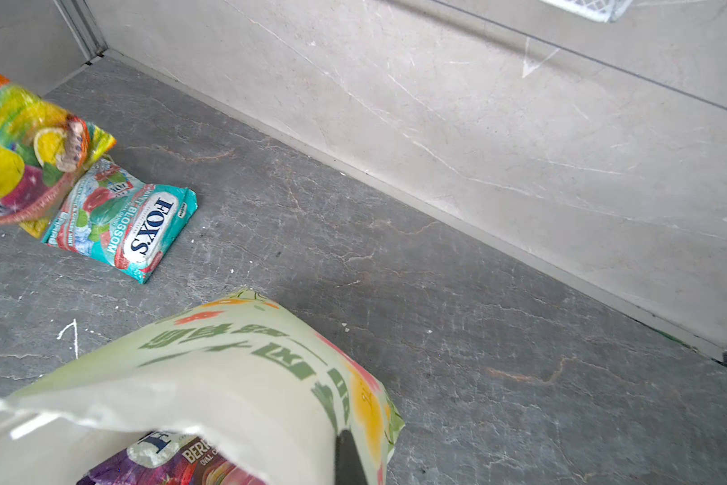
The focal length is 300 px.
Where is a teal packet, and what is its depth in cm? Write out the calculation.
Location: (119, 222)
Edge pixels: (103, 261), (137, 179)
Size in the image = √((137 − 103)² + (261 − 179)²) = 89 px
Actual size ≈ 11.5 cm
Distance from the camera = focal length × actual size ÷ size in the image = 300 × 11.5 ÷ 89 = 38.8 cm
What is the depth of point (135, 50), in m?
0.569
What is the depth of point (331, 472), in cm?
6.9
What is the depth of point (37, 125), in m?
0.248
